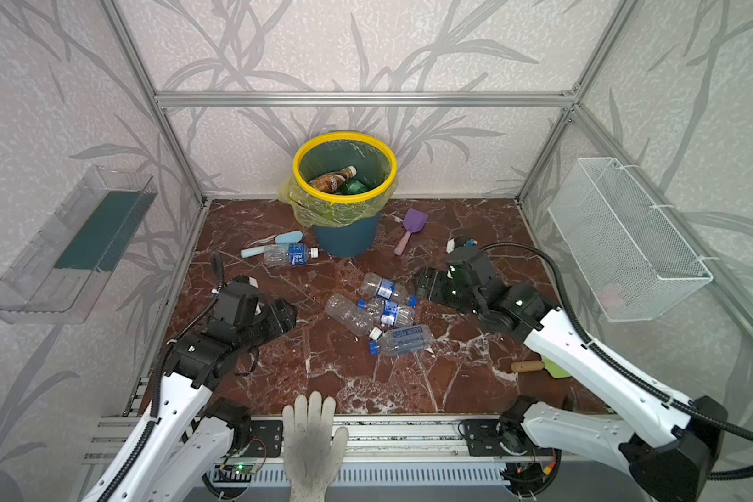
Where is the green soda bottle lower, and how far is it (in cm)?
(348, 187), 103.1 cm
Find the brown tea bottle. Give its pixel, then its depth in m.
(326, 183), 0.978 m
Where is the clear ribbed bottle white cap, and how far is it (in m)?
(359, 320), 0.877 m
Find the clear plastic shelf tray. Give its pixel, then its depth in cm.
(60, 276), 64.5 cm
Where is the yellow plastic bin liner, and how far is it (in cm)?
(317, 213), 88.1 cm
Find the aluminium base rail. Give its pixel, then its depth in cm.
(259, 438), 74.4 cm
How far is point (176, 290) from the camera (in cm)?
102.6
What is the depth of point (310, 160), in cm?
97.4
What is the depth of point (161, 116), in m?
0.988
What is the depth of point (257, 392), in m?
0.821
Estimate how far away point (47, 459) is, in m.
0.647
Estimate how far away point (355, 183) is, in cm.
102.8
